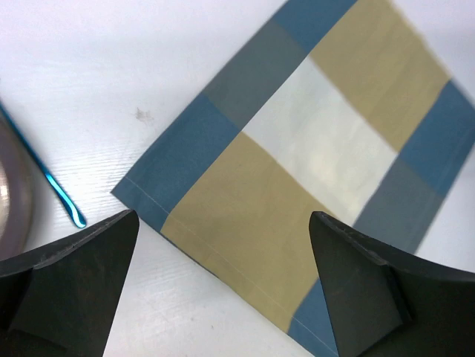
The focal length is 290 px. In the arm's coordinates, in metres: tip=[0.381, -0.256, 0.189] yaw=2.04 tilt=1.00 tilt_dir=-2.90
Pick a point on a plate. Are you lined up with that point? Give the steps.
Plate: at (15, 178)
Spot straight below the gripper: (174, 211)
Offset right in the image ≈ -0.150 m
Offset up in the image ≈ 0.030 m
Image right, in the arm's axes = (cos(yaw), sin(yaw)) = (cos(2.04), sin(2.04)) = (-0.452, 0.892)
Image up, in the arm's axes = (-sin(yaw), cos(yaw)) = (-0.892, -0.452)
Move = offset right × image right + offset up × image up = -0.150 × (-0.452, 0.892) + 0.030 × (-0.892, -0.452) = (0.041, -0.147) m
Goal = tip + move = (0.381, -0.256) + (0.041, -0.147) = (0.422, -0.403) m
Length of the move = √(0.041² + (-0.147)²) = 0.153 m
Lined up (within 0.02 m)? 0.153 ≥ 0.02, so no
